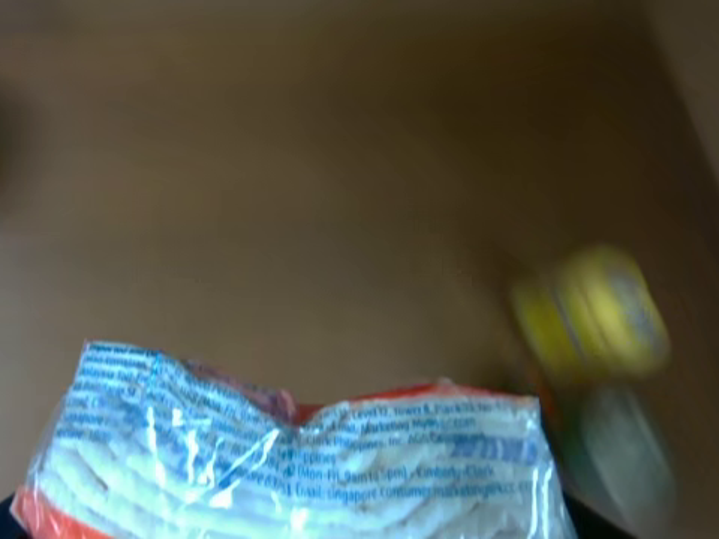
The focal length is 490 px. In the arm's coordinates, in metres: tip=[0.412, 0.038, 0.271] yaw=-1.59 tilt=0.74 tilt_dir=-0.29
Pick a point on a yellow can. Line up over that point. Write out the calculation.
Yellow can: at (577, 330)
Going straight down, the gripper lands at: (206, 415)
Offset right in the picture ~ 0.312 m
Offset up in the picture ~ 0.072 m
Picture right, in the arm's axes = (cos(yaw), sin(yaw)) = (cos(-1.59), sin(-1.59)) = (-0.019, -1.000)
Picture up, in the arm's axes = (-sin(yaw), cos(yaw)) = (1.000, -0.019)
Move = offset right * picture right + offset up * picture up = 0.312 * (-0.019, -1.000) + 0.072 * (1.000, -0.019) = (0.066, -0.313) m
Goal = tip + move = (0.412, 0.038) + (0.066, -0.313) = (0.478, -0.275) m
Length of the move = sqrt(0.066**2 + (-0.313)**2) = 0.320 m
Lined up before moving (within 0.02 m)? 0.320 >= 0.02, so no
